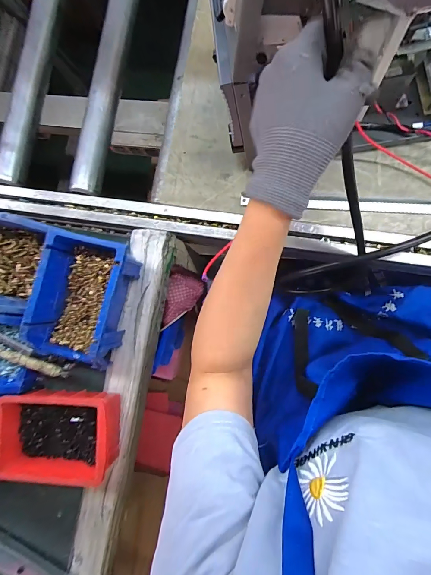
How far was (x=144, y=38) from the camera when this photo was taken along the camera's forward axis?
652 millimetres

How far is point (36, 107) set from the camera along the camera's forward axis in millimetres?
573

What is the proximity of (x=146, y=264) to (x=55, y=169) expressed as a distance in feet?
1.888

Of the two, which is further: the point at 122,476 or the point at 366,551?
the point at 122,476

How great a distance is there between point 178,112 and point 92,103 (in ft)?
0.514

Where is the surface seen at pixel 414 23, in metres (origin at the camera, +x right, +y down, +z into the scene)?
(0.188, -0.250, 0.266)

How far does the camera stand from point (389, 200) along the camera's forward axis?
412mm

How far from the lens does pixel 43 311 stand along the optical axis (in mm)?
401

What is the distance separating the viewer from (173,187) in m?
0.470

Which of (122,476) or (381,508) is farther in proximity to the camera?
(122,476)

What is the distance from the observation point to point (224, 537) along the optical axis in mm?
197

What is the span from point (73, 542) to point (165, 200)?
19.18 inches

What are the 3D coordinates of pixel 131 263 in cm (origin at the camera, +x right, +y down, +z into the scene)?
(-11.5, -3.5, 42.6)

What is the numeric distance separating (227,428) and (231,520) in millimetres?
64

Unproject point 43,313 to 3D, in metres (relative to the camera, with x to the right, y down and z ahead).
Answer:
(-0.217, 0.031, 0.401)

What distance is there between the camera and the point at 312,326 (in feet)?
1.755

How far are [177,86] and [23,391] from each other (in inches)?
20.10

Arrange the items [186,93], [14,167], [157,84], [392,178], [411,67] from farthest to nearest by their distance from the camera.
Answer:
[157,84]
[14,167]
[186,93]
[392,178]
[411,67]

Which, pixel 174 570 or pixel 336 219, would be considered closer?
pixel 174 570

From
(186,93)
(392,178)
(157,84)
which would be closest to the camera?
(392,178)

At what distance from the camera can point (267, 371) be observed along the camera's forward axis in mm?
513

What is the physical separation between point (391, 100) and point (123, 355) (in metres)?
0.509

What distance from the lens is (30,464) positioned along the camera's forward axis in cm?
42.3
